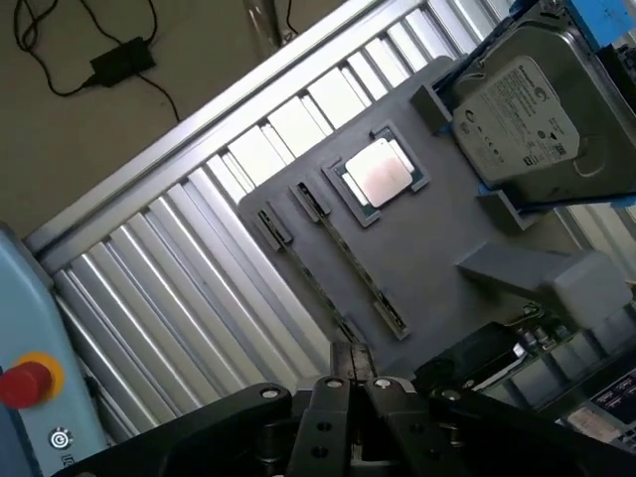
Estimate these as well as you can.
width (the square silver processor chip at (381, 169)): 0.044 meters.
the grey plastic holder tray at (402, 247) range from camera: 0.312 meters.
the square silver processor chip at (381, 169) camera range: 0.296 meters.
